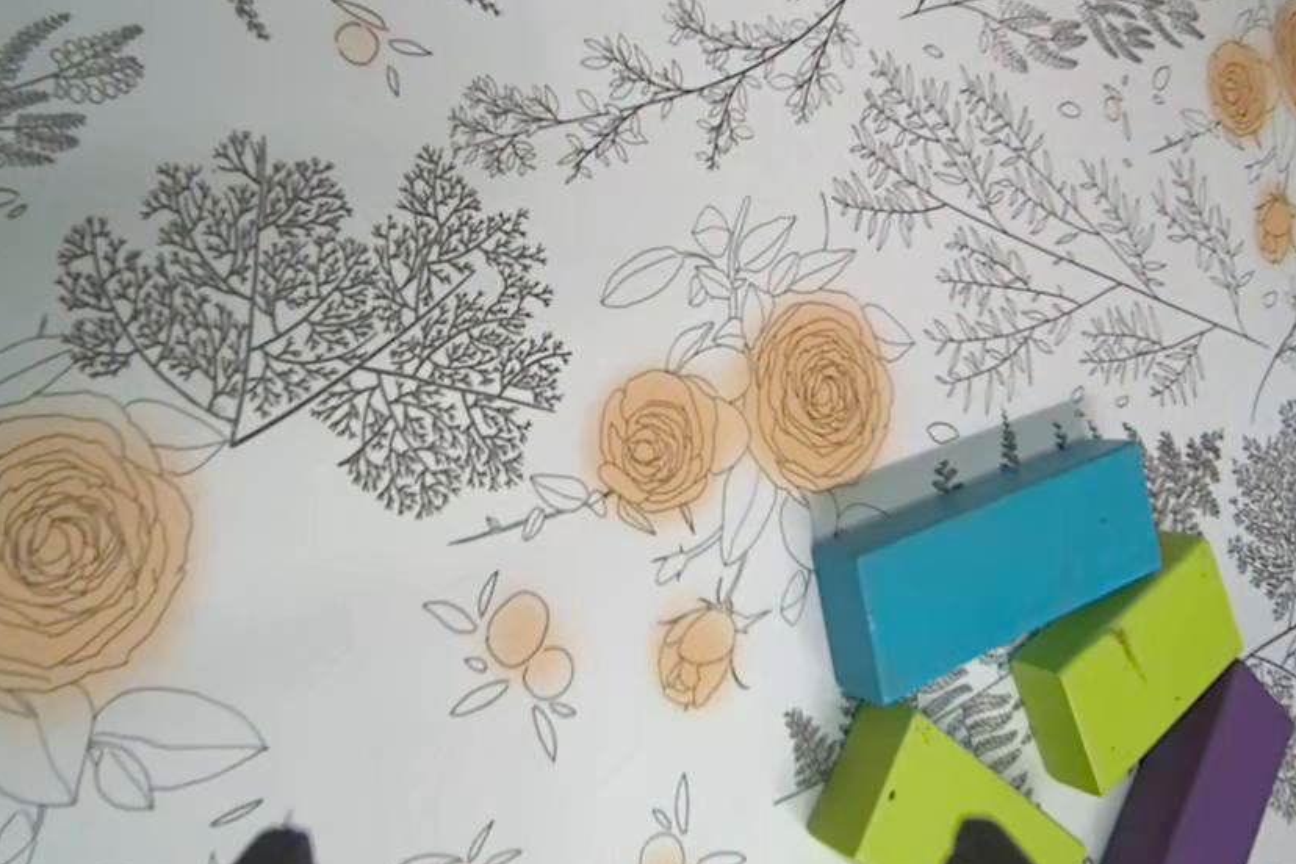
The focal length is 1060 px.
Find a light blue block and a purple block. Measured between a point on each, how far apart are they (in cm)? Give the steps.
Light blue block: at (957, 573), depth: about 22.0 cm
Purple block: at (1176, 860), depth: about 24.4 cm
Gap across the image: about 9.0 cm
Depth gap = 24.4 - 22.0 = 2.4 cm
Total distance = sqrt(gap across the image^2 + depth gap^2) = sqrt(9.0^2 + 2.4^2) = 9.3 cm
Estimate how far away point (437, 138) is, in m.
0.191
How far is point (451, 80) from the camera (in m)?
0.193
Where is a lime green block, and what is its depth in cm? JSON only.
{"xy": [903, 788], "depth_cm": 20.9}
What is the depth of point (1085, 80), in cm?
27.5
